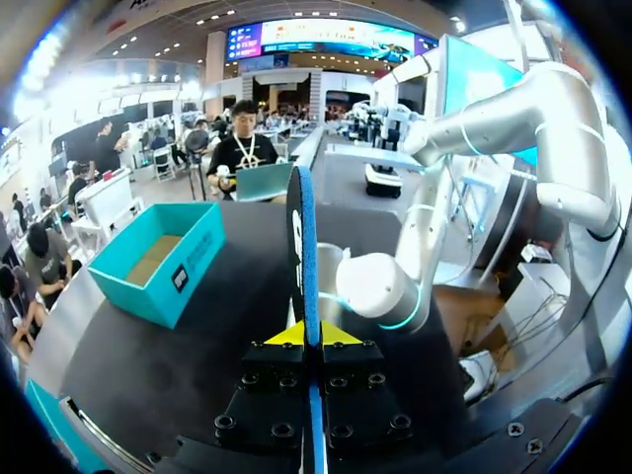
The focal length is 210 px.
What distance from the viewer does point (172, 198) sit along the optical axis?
2671mm

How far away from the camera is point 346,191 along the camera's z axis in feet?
10.043

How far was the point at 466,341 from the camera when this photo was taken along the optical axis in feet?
3.505

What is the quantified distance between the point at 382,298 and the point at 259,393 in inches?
9.45

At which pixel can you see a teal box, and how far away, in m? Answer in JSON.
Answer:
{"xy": [163, 272], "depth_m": 0.354}

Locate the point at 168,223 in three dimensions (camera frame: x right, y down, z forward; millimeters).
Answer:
(-547, -68, 643)

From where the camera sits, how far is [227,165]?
1333 millimetres

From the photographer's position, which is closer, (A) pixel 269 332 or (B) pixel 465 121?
(B) pixel 465 121

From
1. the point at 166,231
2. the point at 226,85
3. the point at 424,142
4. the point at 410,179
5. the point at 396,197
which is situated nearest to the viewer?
the point at 424,142

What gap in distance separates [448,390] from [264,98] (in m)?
6.930

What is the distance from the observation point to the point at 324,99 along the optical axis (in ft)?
17.379

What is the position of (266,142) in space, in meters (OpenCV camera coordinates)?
(-0.375, -0.769, 1.462)

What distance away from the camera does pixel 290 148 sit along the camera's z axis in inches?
128.91

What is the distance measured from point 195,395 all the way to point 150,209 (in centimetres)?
63.1

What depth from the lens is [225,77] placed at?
4487mm

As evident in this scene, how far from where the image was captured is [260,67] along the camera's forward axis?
4.475 metres

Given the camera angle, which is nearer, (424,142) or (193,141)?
(424,142)

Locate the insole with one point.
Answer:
(304,248)

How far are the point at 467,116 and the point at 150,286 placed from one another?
26.49 inches
